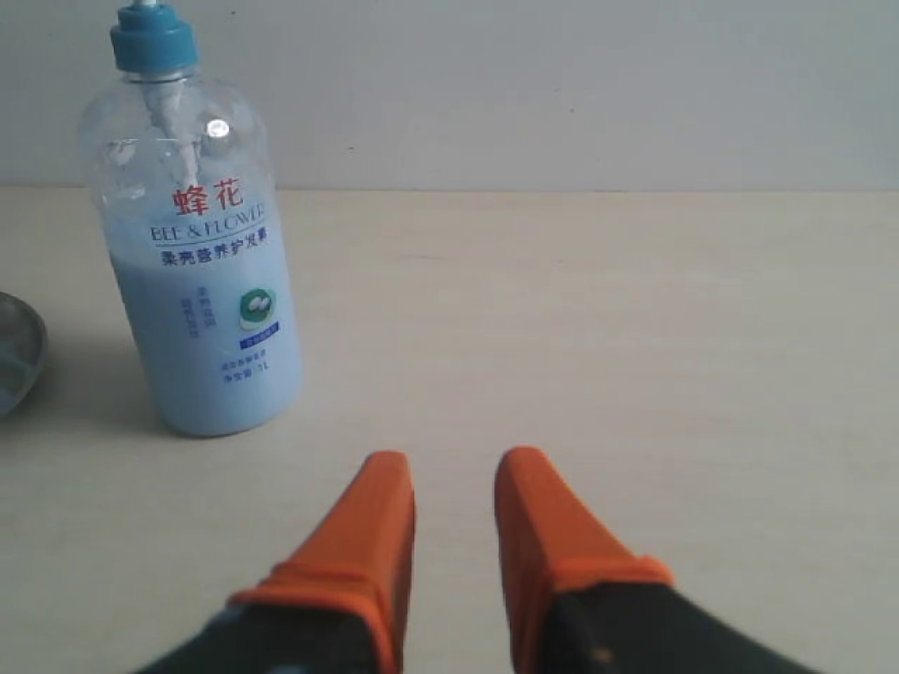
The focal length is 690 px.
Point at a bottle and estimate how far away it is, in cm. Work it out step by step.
Location: (204, 268)
Edges: (105, 232), (275, 198)
Size in pixels = sqrt((275 - 105)**2 + (232 - 198)**2) = 173 px
True size ~ 8.1 cm
Distance from the camera = focal length * true size / size in pixels = 690 * 8.1 / 173 = 32.3 cm
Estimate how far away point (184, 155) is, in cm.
31.2
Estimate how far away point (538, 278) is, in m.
0.531
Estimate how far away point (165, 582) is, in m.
0.309
